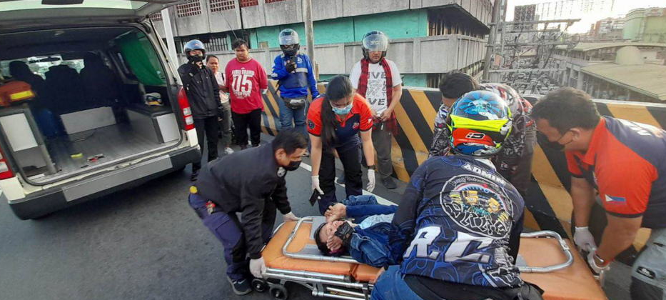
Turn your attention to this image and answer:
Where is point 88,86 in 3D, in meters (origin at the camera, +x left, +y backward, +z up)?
(5.08, -6.88, 1.33)

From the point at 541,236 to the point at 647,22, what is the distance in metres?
30.2

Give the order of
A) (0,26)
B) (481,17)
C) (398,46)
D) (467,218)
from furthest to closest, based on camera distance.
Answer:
(481,17), (398,46), (0,26), (467,218)

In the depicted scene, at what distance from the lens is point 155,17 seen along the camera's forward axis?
59.8 feet

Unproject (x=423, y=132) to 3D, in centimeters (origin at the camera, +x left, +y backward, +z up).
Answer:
(-125, -443, 24)

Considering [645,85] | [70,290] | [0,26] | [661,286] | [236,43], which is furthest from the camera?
[645,85]

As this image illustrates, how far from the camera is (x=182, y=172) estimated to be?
5520mm

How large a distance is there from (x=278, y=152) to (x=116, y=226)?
9.56 ft

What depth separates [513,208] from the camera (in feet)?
5.19

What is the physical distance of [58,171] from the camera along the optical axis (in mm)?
4324

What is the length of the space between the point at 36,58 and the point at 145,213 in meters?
4.79

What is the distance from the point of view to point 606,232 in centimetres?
196

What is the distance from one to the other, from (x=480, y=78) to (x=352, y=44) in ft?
46.9

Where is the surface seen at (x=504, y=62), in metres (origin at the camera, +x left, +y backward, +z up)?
(-11.47, -21.45, 5.84)

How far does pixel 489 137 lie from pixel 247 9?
16466 millimetres

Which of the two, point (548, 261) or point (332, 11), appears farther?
point (332, 11)

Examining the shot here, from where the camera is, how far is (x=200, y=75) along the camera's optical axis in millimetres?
5048

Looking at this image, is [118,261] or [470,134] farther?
[118,261]

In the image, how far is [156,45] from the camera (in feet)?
14.6

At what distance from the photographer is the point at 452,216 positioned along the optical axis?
1.52m

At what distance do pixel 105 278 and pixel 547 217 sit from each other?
4.42 metres

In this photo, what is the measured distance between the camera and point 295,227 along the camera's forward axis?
3.05 m

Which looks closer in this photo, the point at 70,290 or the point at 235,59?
the point at 70,290
